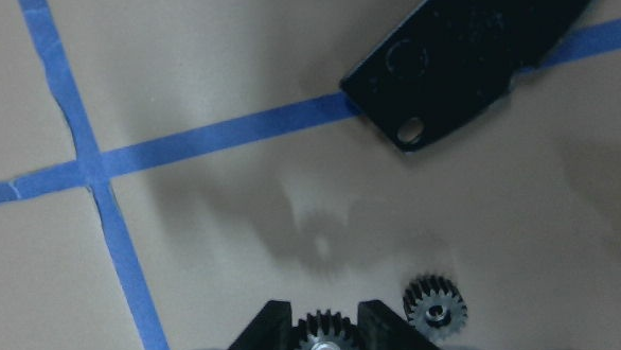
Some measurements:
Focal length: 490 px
Determine if the bearing gear located at (436, 309) is positioned left of the end effector. Yes or no? -> No.
How much further along its pointing direction must the tool tip go to reach the level of the bearing gear located at (436, 309)? -> Projected onto the approach axis, the distance from the fingertips to the bearing gear located at (436, 309) comes to 0.023 m.
